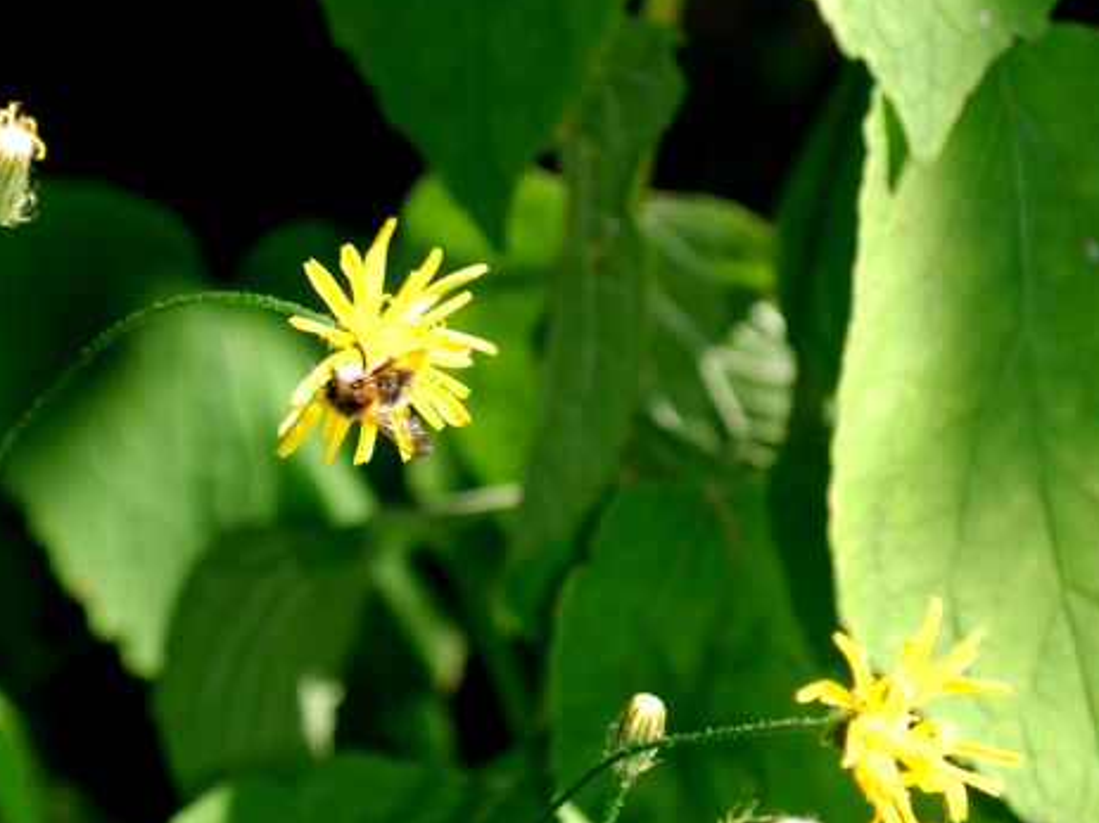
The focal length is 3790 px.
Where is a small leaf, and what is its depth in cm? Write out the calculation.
Pixel: (596, 302)
Edge pixels: (530, 610), (639, 22)
Size in the image = √((639 − 530)² + (610 − 22)²) = 598 px
Physical size ≈ 7.7 cm
Distance = focal length × physical size / size in the image = 3790 × 7.7 / 598 = 48.8 cm
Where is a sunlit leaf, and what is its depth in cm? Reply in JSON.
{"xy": [710, 674], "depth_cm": 48.3}
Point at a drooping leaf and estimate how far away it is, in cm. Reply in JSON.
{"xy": [1040, 428], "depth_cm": 44.4}
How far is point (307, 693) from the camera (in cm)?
55.4
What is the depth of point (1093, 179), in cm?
45.4
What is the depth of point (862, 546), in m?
0.437
